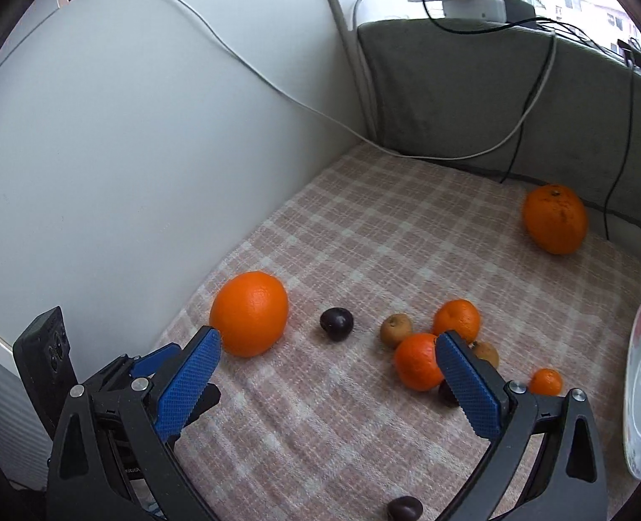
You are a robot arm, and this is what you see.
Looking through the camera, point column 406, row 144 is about 13.8 in away.
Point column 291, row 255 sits 11.3 in from the camera.
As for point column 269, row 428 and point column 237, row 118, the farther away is point column 237, row 118.
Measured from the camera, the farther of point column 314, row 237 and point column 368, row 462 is point column 314, row 237.
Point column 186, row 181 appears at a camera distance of 9.7 in.
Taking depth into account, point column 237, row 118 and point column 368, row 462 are 13.6 in apart.
